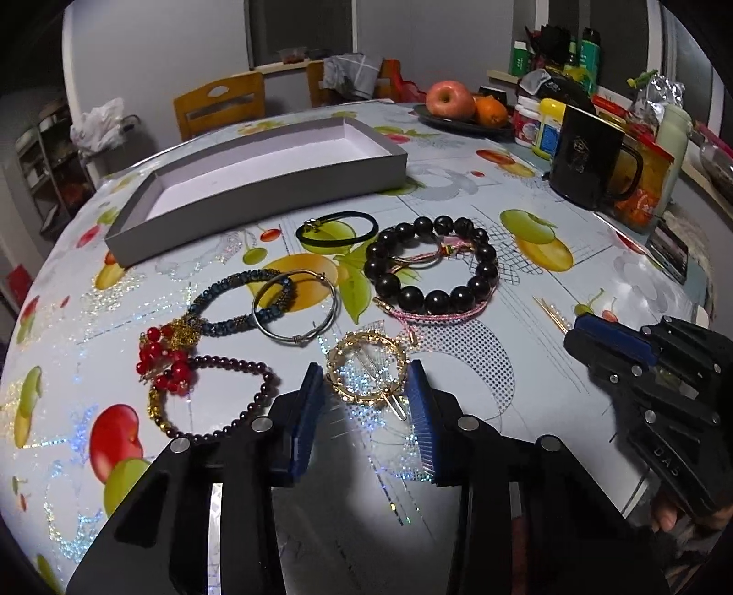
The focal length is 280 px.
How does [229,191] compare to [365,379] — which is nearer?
[365,379]

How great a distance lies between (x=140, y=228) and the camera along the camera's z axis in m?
0.176

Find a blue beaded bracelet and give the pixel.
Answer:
(238, 302)

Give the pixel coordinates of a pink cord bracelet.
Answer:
(438,319)

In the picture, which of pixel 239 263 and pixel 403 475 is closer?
pixel 403 475

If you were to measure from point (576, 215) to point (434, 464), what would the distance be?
0.315m

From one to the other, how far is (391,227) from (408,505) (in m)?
0.171

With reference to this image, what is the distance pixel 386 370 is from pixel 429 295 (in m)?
0.046

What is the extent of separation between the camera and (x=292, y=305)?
163 mm

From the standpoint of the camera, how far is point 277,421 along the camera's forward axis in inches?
3.21

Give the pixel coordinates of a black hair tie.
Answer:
(337, 227)

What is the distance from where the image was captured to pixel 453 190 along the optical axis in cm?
26.0

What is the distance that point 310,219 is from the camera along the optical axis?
0.213 meters

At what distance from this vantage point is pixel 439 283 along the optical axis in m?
0.173

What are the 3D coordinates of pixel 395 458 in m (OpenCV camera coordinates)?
(0.012, 0.066, 0.106)

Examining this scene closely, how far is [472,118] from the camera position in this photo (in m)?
0.410

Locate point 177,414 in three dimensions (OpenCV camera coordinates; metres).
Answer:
(-0.099, 0.058, 0.114)

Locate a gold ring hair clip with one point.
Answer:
(367, 373)

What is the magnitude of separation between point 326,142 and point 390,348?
1.129ft

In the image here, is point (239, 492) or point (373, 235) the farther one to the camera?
point (373, 235)

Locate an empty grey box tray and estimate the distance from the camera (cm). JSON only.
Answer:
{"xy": [257, 183], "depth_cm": 19.9}

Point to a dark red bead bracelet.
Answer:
(216, 398)

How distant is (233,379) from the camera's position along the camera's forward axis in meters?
0.130
